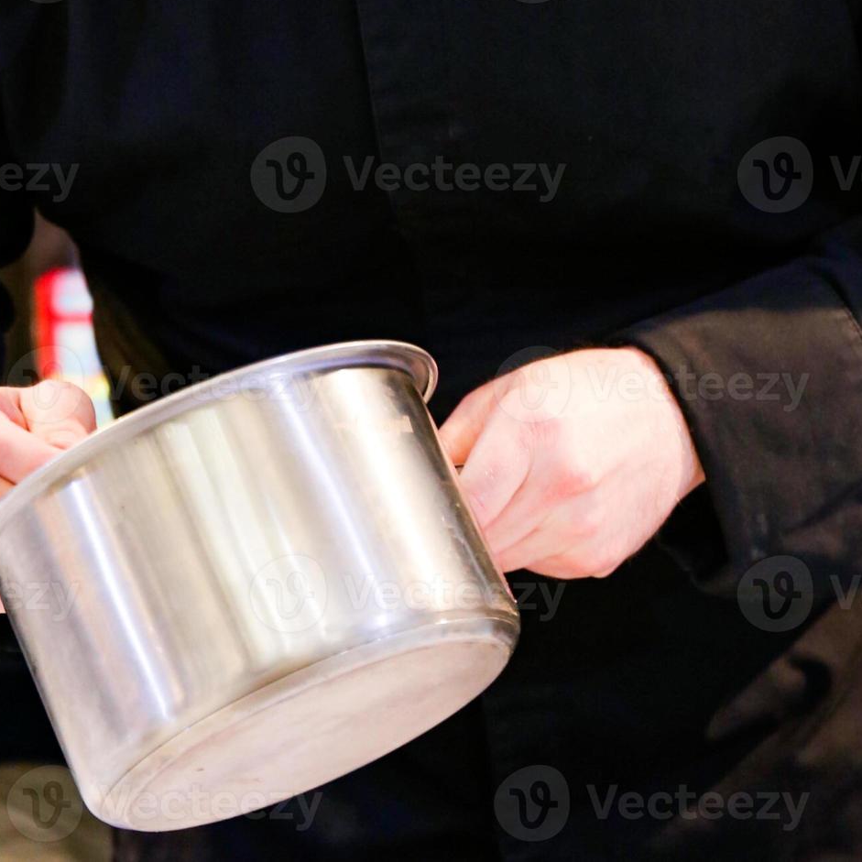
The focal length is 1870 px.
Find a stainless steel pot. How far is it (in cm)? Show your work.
Pixel: (249, 587)
Endpoints: (42, 689), (456, 485)
Apparent size = √((456 - 42)² + (689 - 485)²) = 462 px
Physical size ≈ 16.1 cm
Distance = focal length × physical size / apparent size = 1870 × 16.1 / 462 = 65.2 cm
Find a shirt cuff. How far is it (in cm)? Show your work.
Pixel: (779, 432)
Endpoints: (741, 284), (823, 598)
Apparent size = √((823 - 741)² + (598 - 284)²) = 325 px
Physical size ≈ 13.0 cm
Distance = focal length × physical size / apparent size = 1870 × 13.0 / 325 = 74.8 cm
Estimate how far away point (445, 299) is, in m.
0.844
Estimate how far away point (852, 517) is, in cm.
76.6
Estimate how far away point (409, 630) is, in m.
0.636
